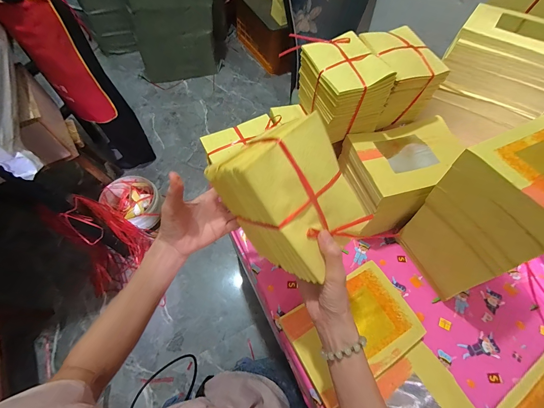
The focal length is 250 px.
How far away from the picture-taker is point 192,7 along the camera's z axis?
1.50m

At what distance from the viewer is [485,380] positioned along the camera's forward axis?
45.2 cm

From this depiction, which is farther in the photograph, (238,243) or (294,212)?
(238,243)

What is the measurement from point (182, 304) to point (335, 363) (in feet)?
3.45

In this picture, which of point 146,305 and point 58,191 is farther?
point 58,191

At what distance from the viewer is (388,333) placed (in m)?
0.46

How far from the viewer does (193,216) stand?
1.206ft

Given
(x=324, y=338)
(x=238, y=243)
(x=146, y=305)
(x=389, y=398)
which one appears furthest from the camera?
(x=238, y=243)

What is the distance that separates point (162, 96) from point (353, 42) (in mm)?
1657

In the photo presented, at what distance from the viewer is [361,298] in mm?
483

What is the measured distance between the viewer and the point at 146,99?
1765 mm

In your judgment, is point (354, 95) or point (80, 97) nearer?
point (354, 95)

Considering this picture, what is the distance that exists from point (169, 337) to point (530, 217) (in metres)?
1.26

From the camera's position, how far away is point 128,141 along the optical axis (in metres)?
1.50

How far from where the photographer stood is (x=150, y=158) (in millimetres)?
1548

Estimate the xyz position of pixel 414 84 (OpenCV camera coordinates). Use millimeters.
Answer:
(276, -231, 482)

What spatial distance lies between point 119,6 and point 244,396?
2.37 metres

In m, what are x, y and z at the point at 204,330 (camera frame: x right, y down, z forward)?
(-0.310, 0.577, 1.138)

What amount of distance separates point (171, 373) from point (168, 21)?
6.242 feet

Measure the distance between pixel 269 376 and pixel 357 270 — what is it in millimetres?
329

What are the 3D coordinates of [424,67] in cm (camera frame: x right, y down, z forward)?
(28.9, -26.0, 47.3)

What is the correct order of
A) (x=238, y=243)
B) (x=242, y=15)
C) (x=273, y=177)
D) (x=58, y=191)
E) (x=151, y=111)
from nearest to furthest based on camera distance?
(x=273, y=177)
(x=238, y=243)
(x=58, y=191)
(x=151, y=111)
(x=242, y=15)

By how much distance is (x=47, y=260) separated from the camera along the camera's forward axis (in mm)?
1216
